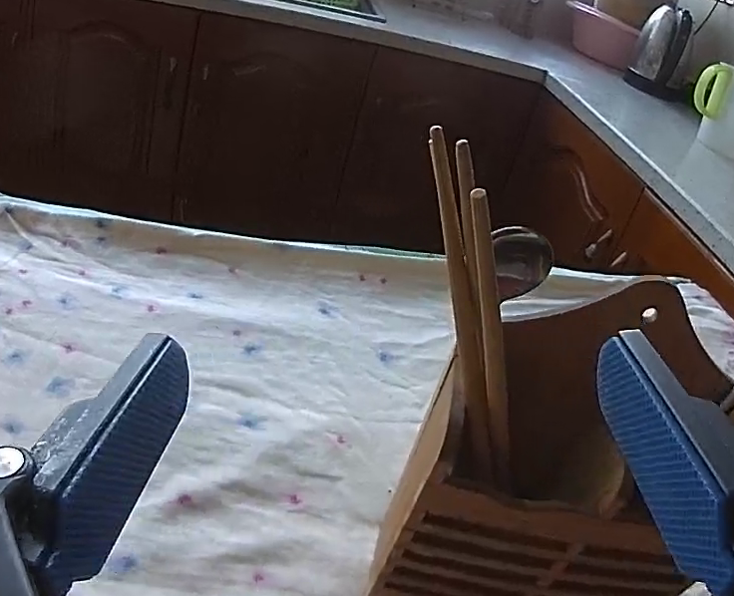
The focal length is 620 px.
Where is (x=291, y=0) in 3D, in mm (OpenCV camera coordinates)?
(-155, -583, 1114)

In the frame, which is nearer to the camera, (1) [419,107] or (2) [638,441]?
(2) [638,441]

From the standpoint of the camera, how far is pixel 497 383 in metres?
0.213

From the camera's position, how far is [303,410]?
0.381 metres

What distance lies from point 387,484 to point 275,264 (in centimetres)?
20.7

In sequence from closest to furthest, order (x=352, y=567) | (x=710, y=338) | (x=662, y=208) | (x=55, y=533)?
(x=55, y=533), (x=352, y=567), (x=710, y=338), (x=662, y=208)

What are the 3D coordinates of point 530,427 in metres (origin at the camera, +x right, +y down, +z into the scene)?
(0.072, 0.060, 0.267)

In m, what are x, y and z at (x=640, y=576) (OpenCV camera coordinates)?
(0.119, 0.131, 0.239)

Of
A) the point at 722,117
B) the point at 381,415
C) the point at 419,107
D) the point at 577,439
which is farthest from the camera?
the point at 419,107

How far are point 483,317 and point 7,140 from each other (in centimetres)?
130.0

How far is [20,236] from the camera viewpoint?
42.7cm

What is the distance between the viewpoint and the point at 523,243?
229 millimetres

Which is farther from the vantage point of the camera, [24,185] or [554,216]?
[24,185]

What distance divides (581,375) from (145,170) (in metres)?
1.168

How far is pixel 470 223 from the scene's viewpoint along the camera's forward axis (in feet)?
0.607

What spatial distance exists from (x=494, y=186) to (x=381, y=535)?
111.9 centimetres

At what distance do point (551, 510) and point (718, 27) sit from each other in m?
1.609

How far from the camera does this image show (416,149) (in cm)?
126.4

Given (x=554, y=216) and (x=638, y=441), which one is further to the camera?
(x=554, y=216)

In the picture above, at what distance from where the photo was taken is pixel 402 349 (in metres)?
0.450

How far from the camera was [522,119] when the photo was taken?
1.235 metres

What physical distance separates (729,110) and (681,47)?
1.123 feet

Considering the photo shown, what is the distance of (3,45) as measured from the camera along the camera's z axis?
40.37 inches
